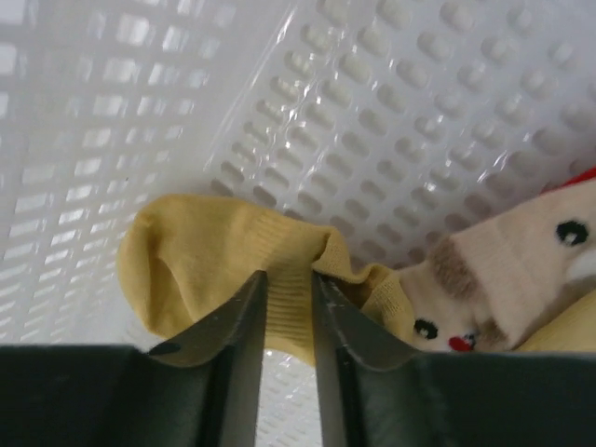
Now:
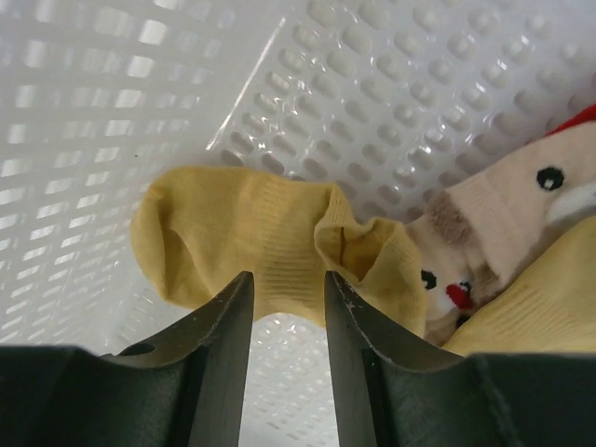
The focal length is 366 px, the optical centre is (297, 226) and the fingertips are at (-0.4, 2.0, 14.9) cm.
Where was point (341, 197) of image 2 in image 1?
[338, 243]
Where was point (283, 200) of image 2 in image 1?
[278, 236]
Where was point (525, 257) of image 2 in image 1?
[539, 316]
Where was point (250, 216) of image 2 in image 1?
[243, 249]
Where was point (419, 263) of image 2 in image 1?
[410, 314]
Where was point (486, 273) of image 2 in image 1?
[493, 330]
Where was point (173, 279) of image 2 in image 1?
[159, 310]
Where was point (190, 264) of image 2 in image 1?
[177, 295]
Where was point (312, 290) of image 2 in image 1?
[304, 328]
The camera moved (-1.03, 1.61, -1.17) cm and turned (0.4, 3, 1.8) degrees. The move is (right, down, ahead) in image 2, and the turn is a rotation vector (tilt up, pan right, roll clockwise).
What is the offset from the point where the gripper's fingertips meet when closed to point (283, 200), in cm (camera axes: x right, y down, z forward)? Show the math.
Same point in image 1: (278, 236)
Lens distortion: small
Without the rotation = (278, 236) rotated by (-0.4, -3, -1.8) degrees = (259, 240)
Shift in y = 240 - 200 = 40 px
Pixels from centre = 240 - 226 = 14 px
Depth = (focal length * move down - pixels from centre * move ahead) / shift = (366 * 1.61 - 14 * (-1.17)) / 40 = (589.26 - (-16.38)) / 40 = 605.64 / 40 = 15.1 cm
Right of the camera = (x - centre x) * depth / focal length = (283 - 297) * 15.1 / 366 = -0.6 cm
Down from the camera = (y - centre y) * depth / focal length = (200 - 226) * 15.1 / 366 = -1.1 cm
Offset = (right, down, depth) - fingertips = (-0.6, -1.1, 15.1) - (-0.4, 2.0, 14.9) = (-0.2, -3.1, 0.2) cm
Between the fingers? no
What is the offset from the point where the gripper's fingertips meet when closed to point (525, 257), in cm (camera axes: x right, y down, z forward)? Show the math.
Same point in image 1: (539, 316)
Lens distortion: small
Without the rotation = (539, 316) rotated by (-0.4, -3, -1.8) degrees = (515, 309)
Shift in y = 309 - 257 = 52 px
Pixels from centre = 309 - 226 = 83 px
Depth = (focal length * move down - pixels from centre * move ahead) / shift = (366 * 1.61 - 83 * (-1.17)) / 52 = (589.26 - (-97.11)) / 52 = 686.37 / 52 = 13.2 cm
Right of the camera = (x - centre x) * depth / focal length = (525 - 297) * 13.2 / 366 = 8.2 cm
Down from the camera = (y - centre y) * depth / focal length = (257 - 226) * 13.2 / 366 = 1.1 cm
Offset = (right, down, depth) - fingertips = (8.2, 1.1, 13.2) - (-0.4, 2.0, 14.9) = (8.6, -0.9, -1.7) cm
Between the fingers? no
